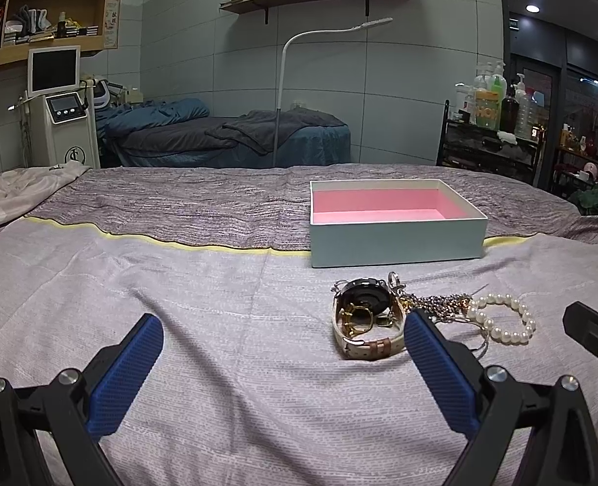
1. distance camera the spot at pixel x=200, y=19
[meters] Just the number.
1.796
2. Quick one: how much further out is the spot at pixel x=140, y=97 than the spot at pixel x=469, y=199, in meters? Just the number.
1.917
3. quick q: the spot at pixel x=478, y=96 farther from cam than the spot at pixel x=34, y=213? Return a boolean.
true
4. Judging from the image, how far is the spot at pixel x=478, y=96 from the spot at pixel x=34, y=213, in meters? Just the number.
1.220
